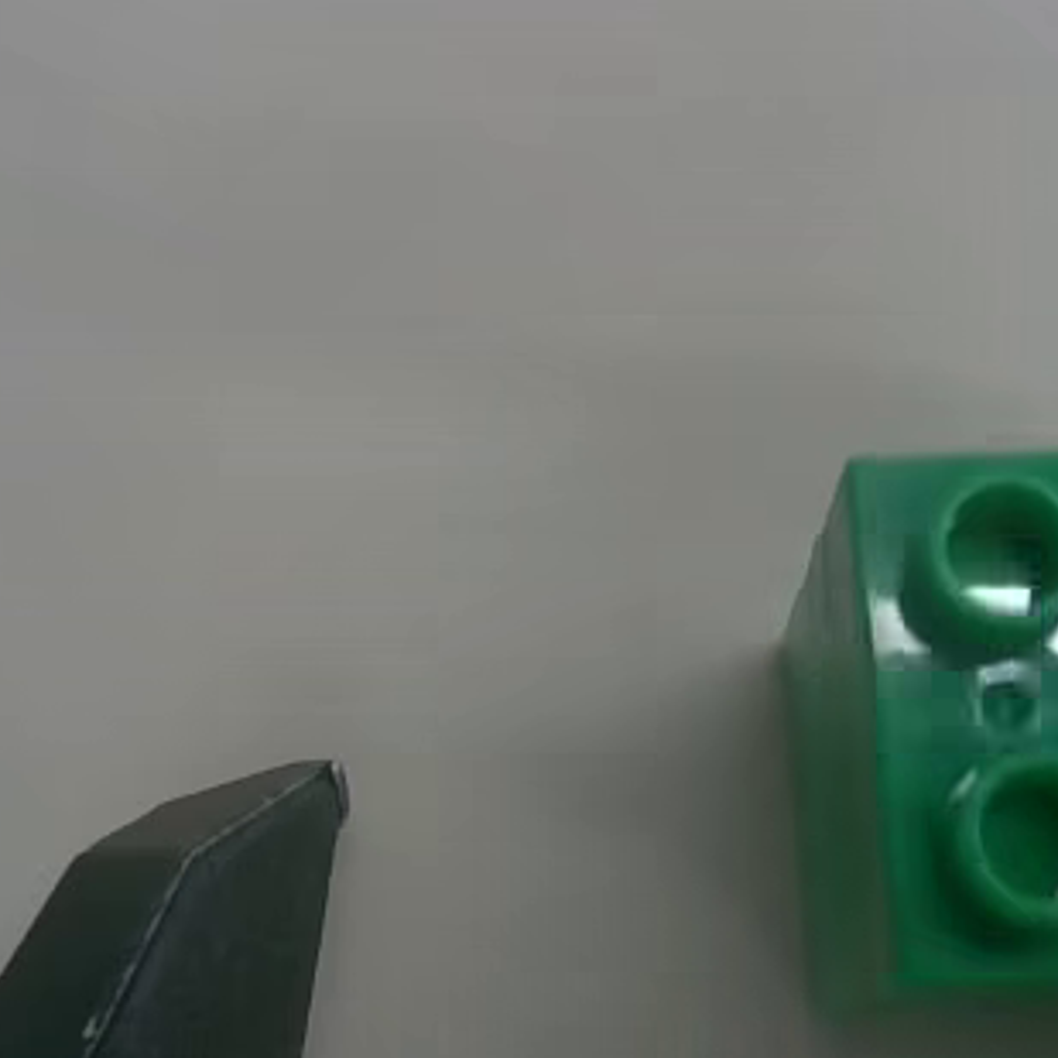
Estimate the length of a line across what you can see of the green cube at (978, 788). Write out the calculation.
Real size: about 3.2 cm
Endpoints: (950, 460), (996, 992)
Size in pixels = sqrt((996 - 950)^2 + (992 - 460)^2) = 534 px
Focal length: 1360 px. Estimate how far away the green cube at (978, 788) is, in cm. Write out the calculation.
Distance = focal length * real size / size in pixels = 1360 * 3.2 / 534 = 8.1 cm
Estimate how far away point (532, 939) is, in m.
0.102
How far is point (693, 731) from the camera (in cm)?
10.7
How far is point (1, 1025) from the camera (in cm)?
6.3
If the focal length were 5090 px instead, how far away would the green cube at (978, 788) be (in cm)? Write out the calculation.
Distance = focal length * real size / size in pixels = 5090 * 3.2 / 534 = 30.5 cm
